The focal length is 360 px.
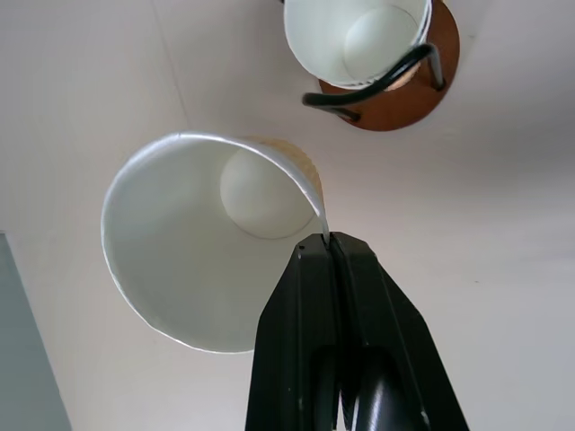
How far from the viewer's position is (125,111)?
0.415 meters

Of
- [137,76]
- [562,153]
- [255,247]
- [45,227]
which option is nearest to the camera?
[255,247]

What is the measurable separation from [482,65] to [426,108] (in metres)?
0.048

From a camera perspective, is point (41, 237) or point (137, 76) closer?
point (137, 76)

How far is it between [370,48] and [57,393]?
0.704 meters

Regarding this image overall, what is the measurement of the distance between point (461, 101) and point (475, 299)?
161 mm

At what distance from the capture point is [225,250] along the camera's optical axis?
0.173 m

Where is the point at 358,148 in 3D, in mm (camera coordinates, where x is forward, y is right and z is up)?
(306, 60, 59)

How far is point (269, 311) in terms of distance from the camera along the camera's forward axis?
67 millimetres

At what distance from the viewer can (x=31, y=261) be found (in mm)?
568

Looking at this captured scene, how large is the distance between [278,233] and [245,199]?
0.080 ft

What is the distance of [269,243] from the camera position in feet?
0.612

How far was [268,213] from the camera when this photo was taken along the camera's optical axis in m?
0.184

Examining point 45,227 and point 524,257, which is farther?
point 45,227

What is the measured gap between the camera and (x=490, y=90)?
10.22 inches

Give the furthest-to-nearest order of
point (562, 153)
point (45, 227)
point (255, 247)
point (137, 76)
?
1. point (45, 227)
2. point (137, 76)
3. point (562, 153)
4. point (255, 247)

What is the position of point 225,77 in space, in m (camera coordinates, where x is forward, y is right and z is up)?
(0.350, -0.061, 0.138)

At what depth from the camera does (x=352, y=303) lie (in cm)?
6.5

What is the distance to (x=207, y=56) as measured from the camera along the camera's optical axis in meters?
0.354

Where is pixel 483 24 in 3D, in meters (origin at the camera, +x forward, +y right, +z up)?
(0.254, 0.141, 0.139)

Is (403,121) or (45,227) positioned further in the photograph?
(45,227)

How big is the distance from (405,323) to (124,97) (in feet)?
1.434

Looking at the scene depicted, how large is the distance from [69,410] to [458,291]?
26.81 inches
